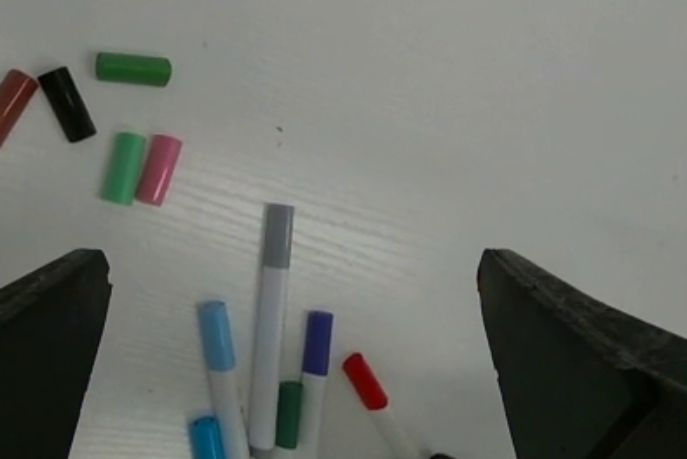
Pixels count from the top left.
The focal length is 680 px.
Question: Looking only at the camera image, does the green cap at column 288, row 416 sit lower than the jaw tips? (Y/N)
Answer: Y.

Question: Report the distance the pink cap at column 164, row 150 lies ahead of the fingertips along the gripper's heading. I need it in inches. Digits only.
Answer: 4.7

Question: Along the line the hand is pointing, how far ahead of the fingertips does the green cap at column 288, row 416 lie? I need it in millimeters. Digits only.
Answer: 40

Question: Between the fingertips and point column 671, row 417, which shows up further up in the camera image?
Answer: The fingertips.

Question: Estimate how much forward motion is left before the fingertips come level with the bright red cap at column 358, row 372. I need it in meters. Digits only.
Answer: 0.065

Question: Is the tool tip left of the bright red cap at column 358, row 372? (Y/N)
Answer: Y.

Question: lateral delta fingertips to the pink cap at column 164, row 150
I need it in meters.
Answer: left by 0.061

